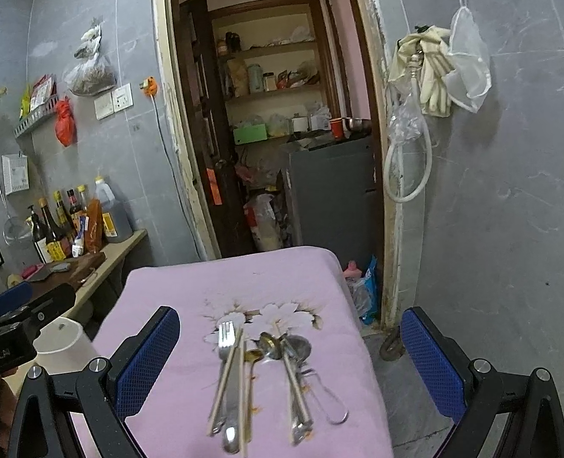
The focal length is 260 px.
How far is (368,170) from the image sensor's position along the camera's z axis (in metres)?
1.220

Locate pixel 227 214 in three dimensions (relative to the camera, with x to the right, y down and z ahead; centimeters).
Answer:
(-35.1, -9.2, 168.1)

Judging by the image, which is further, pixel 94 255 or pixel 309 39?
pixel 309 39

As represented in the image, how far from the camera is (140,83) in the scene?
702 millimetres

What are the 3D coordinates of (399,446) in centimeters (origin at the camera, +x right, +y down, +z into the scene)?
(41.6, 77.7, 62.2)

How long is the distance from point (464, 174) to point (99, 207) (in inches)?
46.07

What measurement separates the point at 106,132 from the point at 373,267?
4.435 ft

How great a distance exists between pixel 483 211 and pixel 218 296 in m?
0.663

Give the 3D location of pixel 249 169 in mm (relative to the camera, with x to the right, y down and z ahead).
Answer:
(-254, -464, 2013)

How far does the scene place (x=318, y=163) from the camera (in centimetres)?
118.7

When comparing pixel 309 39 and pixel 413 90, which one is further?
pixel 309 39

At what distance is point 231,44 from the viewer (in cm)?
167.8

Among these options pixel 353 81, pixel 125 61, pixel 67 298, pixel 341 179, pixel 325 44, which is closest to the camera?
pixel 67 298

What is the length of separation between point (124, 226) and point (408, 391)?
1.280 metres

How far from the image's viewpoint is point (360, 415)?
223 millimetres

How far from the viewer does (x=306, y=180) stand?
1213 mm

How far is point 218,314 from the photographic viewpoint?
434 mm

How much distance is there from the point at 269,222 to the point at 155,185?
1069mm

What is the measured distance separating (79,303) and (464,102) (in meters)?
1.046

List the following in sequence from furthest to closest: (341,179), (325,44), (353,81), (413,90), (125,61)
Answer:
1. (325,44)
2. (353,81)
3. (341,179)
4. (125,61)
5. (413,90)

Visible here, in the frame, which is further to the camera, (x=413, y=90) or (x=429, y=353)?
(x=413, y=90)

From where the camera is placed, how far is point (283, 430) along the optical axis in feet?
0.732

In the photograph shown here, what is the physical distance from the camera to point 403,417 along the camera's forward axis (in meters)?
0.728
